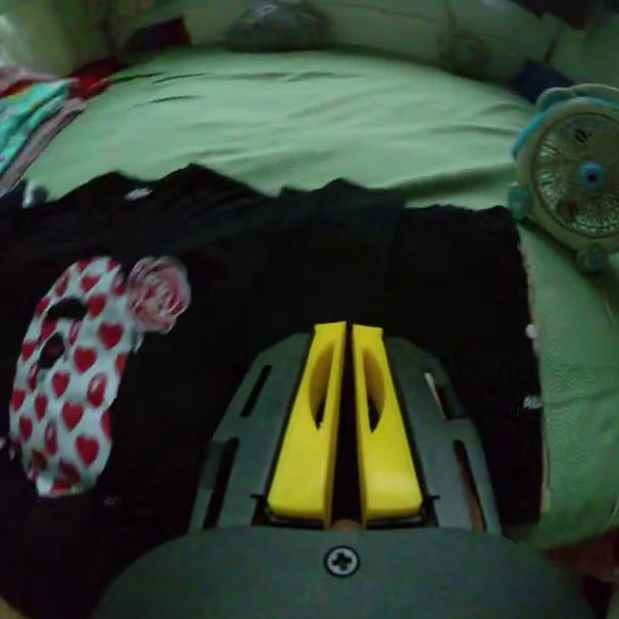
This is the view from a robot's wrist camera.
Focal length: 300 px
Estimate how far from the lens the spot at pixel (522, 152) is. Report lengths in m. 0.399 m
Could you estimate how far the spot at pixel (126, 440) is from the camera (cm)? 27.1 cm
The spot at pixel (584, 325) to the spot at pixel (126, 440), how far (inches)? 25.4 in
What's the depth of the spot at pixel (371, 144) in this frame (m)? 0.527 m
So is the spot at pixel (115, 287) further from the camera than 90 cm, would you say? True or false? false
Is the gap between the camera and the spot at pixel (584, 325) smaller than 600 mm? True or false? true
